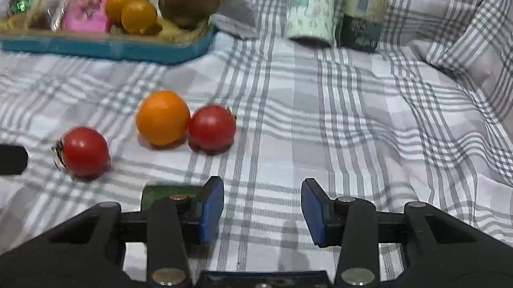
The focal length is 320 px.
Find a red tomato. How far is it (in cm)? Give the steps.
Location: (212, 123)
Edge pixels: (206, 151), (218, 105)
Size in pixels = sqrt((218 - 206)^2 + (151 - 105)^2) = 48 px
Real size: about 3.4 cm
Depth = focal length * real size / size in pixels = 320 * 3.4 / 48 = 22.7 cm
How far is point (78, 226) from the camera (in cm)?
7.2
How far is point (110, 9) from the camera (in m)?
0.315
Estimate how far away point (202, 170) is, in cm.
22.0
